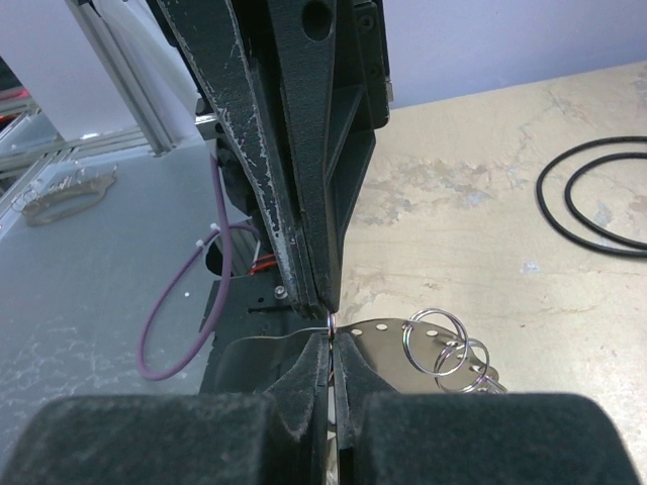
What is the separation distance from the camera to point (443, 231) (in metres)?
0.441

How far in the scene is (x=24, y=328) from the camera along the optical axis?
1.610ft

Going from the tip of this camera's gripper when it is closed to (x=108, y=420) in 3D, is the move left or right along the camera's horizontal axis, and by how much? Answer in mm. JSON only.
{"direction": "left", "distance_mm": 19}

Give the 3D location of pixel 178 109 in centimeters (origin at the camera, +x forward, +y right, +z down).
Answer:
(69.7, -22.7, -20.9)

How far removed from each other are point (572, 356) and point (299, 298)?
10.80 inches

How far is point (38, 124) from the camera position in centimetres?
111.1

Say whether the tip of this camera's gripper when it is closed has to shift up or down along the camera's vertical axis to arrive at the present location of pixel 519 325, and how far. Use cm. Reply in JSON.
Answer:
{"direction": "down", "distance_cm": 3.9}

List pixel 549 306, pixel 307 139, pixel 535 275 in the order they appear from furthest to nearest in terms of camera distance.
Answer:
pixel 535 275 > pixel 549 306 > pixel 307 139

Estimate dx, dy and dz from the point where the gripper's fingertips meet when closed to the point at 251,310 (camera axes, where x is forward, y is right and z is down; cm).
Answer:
(27.2, -7.2, 3.7)

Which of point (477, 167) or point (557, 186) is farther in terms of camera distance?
point (477, 167)

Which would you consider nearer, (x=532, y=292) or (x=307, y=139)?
(x=307, y=139)

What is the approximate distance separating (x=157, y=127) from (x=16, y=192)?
0.274 m

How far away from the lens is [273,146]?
0.120m

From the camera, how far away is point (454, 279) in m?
0.395

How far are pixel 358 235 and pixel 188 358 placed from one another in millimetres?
208

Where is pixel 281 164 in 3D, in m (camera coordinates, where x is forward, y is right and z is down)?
(0.122, -0.011, -0.022)

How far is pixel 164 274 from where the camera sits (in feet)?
1.624

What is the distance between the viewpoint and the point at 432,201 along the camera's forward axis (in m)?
0.478

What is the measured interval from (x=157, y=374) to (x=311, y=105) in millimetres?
346

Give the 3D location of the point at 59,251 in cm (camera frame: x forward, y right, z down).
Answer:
(58.7, -34.9, 1.1)

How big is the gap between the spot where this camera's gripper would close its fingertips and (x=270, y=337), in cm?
25.1

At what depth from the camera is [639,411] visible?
278mm

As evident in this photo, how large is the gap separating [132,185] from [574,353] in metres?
0.609

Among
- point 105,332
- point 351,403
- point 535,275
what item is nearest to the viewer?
point 351,403

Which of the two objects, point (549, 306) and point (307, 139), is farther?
point (549, 306)

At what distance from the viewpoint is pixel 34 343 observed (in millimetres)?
470

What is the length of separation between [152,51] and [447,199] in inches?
12.76
